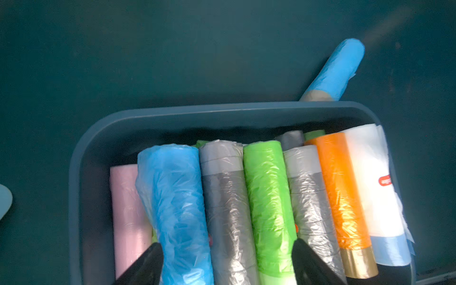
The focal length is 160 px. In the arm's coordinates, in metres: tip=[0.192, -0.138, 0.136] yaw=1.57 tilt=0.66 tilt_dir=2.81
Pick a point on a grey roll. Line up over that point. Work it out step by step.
Grey roll: pixel (224, 197)
Going straight down, the gripper lands at: (211, 221)
Offset right in the picture ≈ 0.011 m
Offset up in the picture ≈ 0.019 m
Picture right, in the arm's axes = (cos(yaw), sin(yaw)) = (cos(1.57), sin(1.57)) = (0.001, 1.000)
Picture up, in the arm's axes = (-sin(yaw), cos(yaw)) = (-1.000, 0.001)
Move = offset right · picture right + offset up · picture up = 0.011 · (0.001, 1.000) + 0.019 · (-1.000, 0.001) = (-0.019, 0.011) m
New position = tip + move = (0.192, -0.138) + (-0.019, 0.011) = (0.173, -0.127) m
Distance to move = √((-0.019)² + 0.011²) = 0.022 m
Lined up before moving (within 0.02 m)? 0.022 ≥ 0.02, so no
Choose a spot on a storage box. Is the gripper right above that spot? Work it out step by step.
Storage box: pixel (222, 108)
Going straight down, the gripper lands at: (211, 221)
Offset right in the picture ≈ 0.011 m
Offset up in the picture ≈ 0.100 m
Picture right, in the arm's axes = (cos(yaw), sin(yaw)) = (cos(1.57), sin(1.57)) = (0.001, 1.000)
Picture up, in the arm's axes = (-sin(yaw), cos(yaw)) = (-1.000, 0.001)
Move = offset right · picture right + offset up · picture up = 0.011 · (0.001, 1.000) + 0.100 · (-1.000, 0.001) = (-0.100, 0.011) m
New position = tip + move = (0.192, -0.138) + (-0.100, 0.011) = (0.092, -0.127) m
Distance to move = √((-0.100)² + 0.011²) = 0.101 m
Lined up (within 0.02 m)? 0.101 ≥ 0.02, so no
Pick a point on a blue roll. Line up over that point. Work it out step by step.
Blue roll: pixel (175, 202)
Going straight down, the gripper lands at: (211, 221)
Offset right in the picture ≈ -0.031 m
Offset up in the picture ≈ 0.017 m
Picture right, in the arm's axes = (cos(yaw), sin(yaw)) = (cos(1.57), sin(1.57)) = (0.001, 1.000)
Picture up, in the arm's axes = (-sin(yaw), cos(yaw)) = (-1.000, 0.001)
Move = offset right · picture right + offset up · picture up = -0.031 · (0.001, 1.000) + 0.017 · (-1.000, 0.001) = (-0.017, -0.031) m
New position = tip + move = (0.192, -0.138) + (-0.017, -0.031) = (0.175, -0.169) m
Distance to move = √((-0.017)² + (-0.031)²) = 0.035 m
Lined up before moving (within 0.02 m)? 0.035 ≥ 0.02, so no
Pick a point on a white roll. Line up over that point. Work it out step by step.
White roll: pixel (370, 184)
Going straight down, the gripper lands at: (211, 221)
Offset right in the picture ≈ 0.176 m
Offset up in the picture ≈ 0.027 m
Picture right, in the arm's axes = (cos(yaw), sin(yaw)) = (cos(1.57), sin(1.57)) = (0.001, 1.000)
Picture up, in the arm's axes = (-sin(yaw), cos(yaw)) = (-1.000, 0.001)
Move = offset right · picture right + offset up · picture up = 0.176 · (0.001, 1.000) + 0.027 · (-1.000, 0.001) = (-0.027, 0.176) m
New position = tip + move = (0.192, -0.138) + (-0.027, 0.176) = (0.165, 0.038) m
Distance to move = √((-0.027)² + 0.176²) = 0.178 m
Lined up before moving (within 0.02 m)? 0.178 ≥ 0.02, so no
